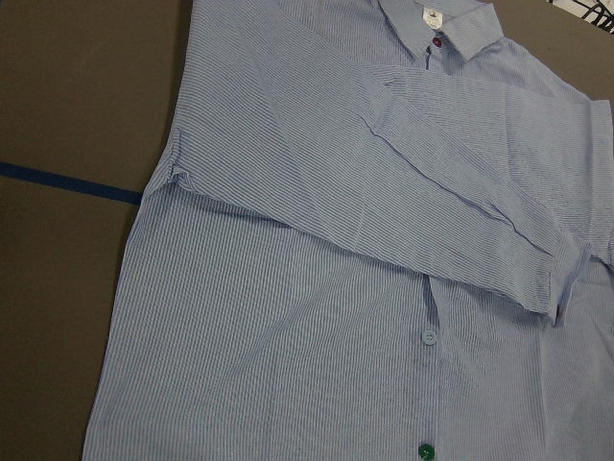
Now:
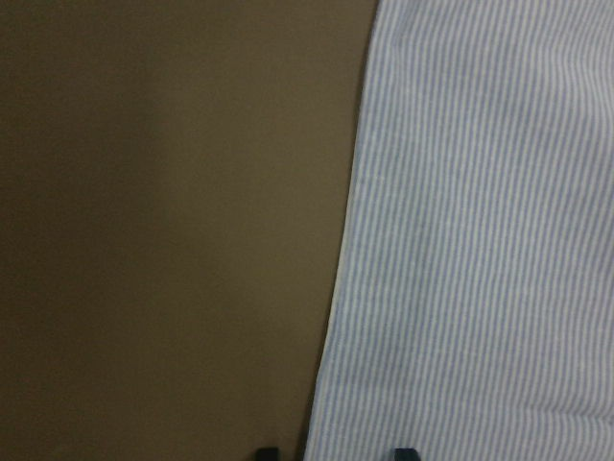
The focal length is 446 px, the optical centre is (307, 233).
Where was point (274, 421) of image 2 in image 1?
out of view
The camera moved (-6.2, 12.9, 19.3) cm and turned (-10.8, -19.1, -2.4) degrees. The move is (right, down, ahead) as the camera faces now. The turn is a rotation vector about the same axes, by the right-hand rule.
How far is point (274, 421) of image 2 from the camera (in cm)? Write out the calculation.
Match in image 1: out of view, so can't triangulate
Depth ≈ 14.8 cm
